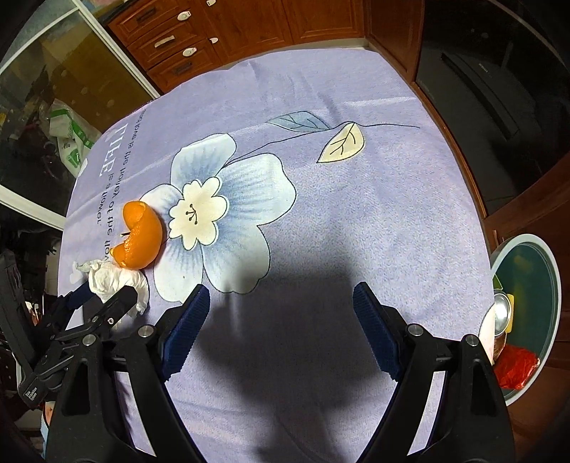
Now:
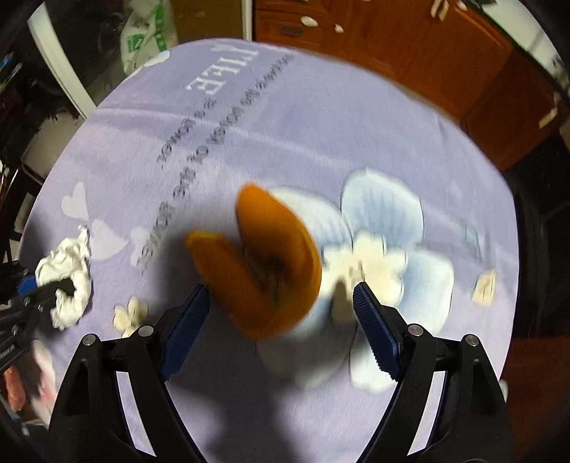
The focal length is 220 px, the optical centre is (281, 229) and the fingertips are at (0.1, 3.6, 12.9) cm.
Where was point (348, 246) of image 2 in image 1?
[181, 199]
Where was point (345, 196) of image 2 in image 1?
[171, 173]
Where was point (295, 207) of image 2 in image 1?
[151, 199]
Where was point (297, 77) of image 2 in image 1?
[148, 122]
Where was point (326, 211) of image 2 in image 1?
[164, 190]
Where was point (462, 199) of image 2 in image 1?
[283, 102]
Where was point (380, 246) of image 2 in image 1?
[198, 185]
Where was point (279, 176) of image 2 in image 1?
[143, 189]
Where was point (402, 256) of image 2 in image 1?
[216, 180]
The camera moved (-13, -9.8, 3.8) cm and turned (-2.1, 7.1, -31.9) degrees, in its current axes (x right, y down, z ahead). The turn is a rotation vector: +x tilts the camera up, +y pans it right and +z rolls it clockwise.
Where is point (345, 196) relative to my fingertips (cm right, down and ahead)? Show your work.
Match in image 1: (171, 173)
Lens distortion: too large to triangulate
Estimated depth ~ 14.9 cm
Right of the camera ~ 4.4 cm
Down from the camera ~ -2.4 cm
From the fingertips = (right, down, depth) - fingertips = (4.4, -2.4, 14.9) - (0.1, 3.6, 12.9) = (4.3, -6.0, 2.0) cm
Between the fingers? no
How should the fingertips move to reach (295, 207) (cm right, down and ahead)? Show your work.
Match in image 1: (151, 199)
Lens distortion: too large to triangulate
Estimated depth ~ 14.5 cm
Right of the camera = (x - centre x) * depth / focal length = (295 - 281) * 14.5 / 220 = 0.9 cm
Down from the camera = (y - centre y) * depth / focal length = (207 - 229) * 14.5 / 220 = -1.4 cm
From the fingertips = (right, down, depth) - fingertips = (0.9, -1.4, 14.5) - (0.1, 3.6, 12.9) = (0.8, -5.0, 1.6) cm
Between the fingers? no
